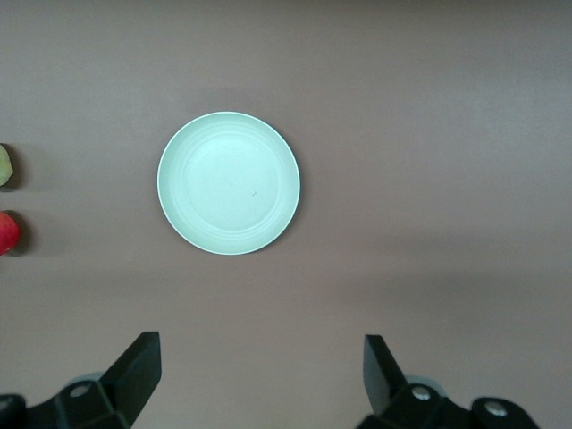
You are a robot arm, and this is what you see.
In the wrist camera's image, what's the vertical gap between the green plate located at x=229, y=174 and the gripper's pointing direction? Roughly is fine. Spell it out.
up by eight centimetres
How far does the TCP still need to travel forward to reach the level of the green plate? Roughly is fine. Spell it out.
forty-one centimetres
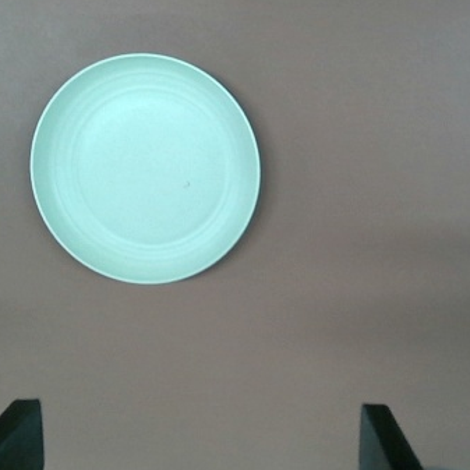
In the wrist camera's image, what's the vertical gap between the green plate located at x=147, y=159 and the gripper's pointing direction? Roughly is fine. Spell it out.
up by seven centimetres
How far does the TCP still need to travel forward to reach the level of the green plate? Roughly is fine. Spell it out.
thirty-nine centimetres
